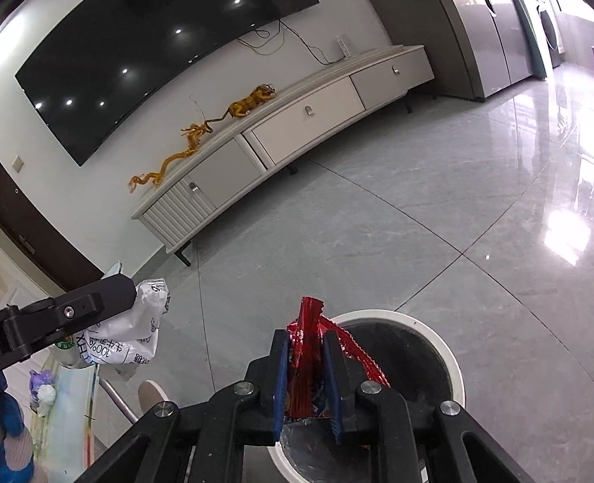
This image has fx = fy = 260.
1. What distance is the spot at column 327, row 114 from the camera at?
a. 0.819 meters b. 1.699 meters c. 1.180 meters
c
2. How far from the camera would you say the spot at column 343, row 405 is?
a. 0.069 meters b. 0.034 meters c. 0.017 meters
a
3. I need to know if the spot at column 236, row 184 is closer than 1.6 meters to the camera.
a. No b. Yes
b
4. Of the two, the spot at column 431, row 159 and the spot at column 328, row 106, which one is farther back?
a. the spot at column 431, row 159 b. the spot at column 328, row 106
b
5. How do the spot at column 472, row 80 and the spot at column 240, row 313 compare, which is closer to the camera?
a. the spot at column 472, row 80 b. the spot at column 240, row 313
b
6. Give the 3D distance separating the spot at column 472, row 80 and the spot at column 236, row 184.
a. 1.419 meters b. 2.807 meters
a
